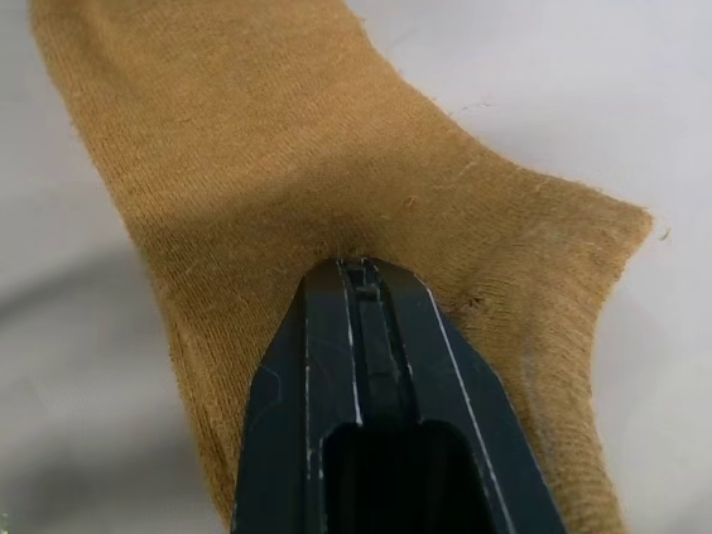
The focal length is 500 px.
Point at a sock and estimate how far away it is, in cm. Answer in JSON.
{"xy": [259, 145], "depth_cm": 10.6}
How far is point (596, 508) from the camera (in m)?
0.065
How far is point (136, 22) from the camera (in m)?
0.117
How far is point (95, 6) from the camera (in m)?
0.116
